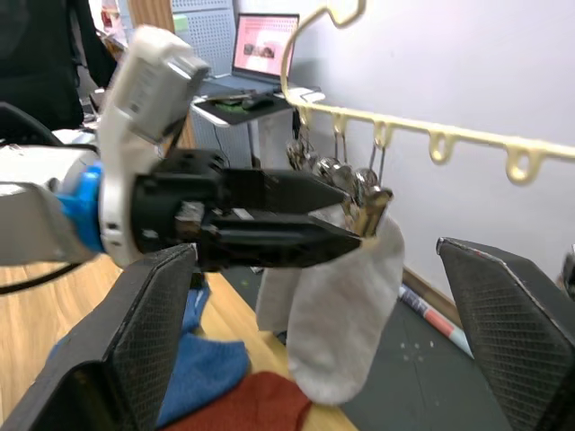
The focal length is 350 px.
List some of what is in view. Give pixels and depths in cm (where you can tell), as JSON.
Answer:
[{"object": "clip", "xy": [369, 203]}, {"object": "grey sock", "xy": [337, 315], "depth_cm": 28.1}]

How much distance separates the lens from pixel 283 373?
1.103 ft

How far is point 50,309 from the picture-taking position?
41.3cm

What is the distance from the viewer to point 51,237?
0.542 feet

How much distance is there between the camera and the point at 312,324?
0.289 meters

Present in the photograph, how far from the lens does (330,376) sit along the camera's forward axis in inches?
11.77

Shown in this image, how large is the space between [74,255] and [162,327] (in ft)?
0.418

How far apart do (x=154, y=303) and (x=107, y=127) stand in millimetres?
107

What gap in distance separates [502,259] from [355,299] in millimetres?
204

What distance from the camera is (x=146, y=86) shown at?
143 mm

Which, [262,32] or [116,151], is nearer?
[116,151]

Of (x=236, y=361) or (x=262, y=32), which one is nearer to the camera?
(x=236, y=361)

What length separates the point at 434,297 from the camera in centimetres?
109.4

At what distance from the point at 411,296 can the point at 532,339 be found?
1152mm

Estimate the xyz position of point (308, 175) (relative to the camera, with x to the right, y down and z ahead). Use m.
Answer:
(0.011, -0.021, 0.190)

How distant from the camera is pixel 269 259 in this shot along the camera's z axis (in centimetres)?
15.9

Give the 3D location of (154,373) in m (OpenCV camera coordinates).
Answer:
(-0.028, 0.033, 0.072)

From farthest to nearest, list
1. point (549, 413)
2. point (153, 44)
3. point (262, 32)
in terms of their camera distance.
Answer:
point (262, 32)
point (153, 44)
point (549, 413)
